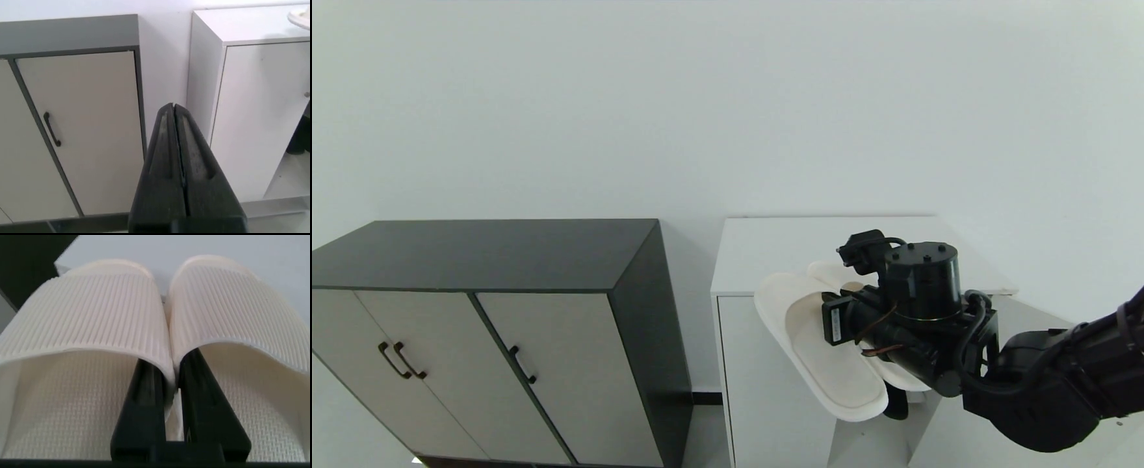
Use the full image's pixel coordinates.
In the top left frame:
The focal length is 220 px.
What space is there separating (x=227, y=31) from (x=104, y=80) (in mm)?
267

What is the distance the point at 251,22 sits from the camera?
494mm

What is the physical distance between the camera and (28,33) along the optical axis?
48.0cm

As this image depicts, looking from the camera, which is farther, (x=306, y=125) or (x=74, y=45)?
(x=306, y=125)

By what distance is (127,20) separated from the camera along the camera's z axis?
54.4 centimetres

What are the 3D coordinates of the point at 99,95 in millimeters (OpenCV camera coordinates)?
(-113, -43, 452)

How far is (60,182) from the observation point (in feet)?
1.956

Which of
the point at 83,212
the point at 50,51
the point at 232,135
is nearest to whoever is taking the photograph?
the point at 50,51

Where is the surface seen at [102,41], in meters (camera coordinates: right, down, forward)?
(-0.100, -0.142, 0.423)

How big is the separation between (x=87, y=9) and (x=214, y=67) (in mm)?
372

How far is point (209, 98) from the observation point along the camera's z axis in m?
0.515

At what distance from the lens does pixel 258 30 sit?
45.1cm

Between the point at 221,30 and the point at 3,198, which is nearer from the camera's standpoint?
the point at 221,30

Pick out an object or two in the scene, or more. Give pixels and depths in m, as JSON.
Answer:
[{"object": "black slippers", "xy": [309, 137], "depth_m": 0.684}]

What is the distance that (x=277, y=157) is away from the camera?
613mm

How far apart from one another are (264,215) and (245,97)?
1.808 ft

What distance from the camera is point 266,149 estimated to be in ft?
1.944

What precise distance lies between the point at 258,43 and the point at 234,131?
0.213m
